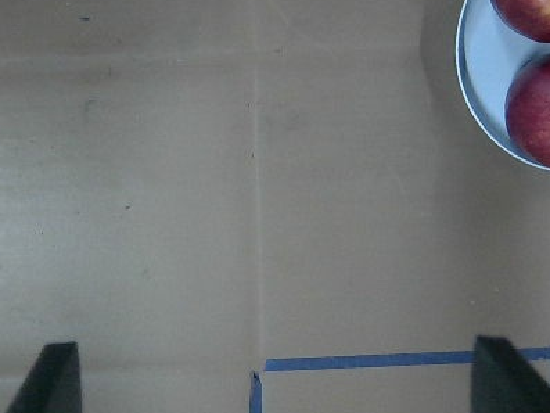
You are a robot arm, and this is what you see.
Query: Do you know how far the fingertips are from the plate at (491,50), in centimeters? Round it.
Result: ~37 centimeters
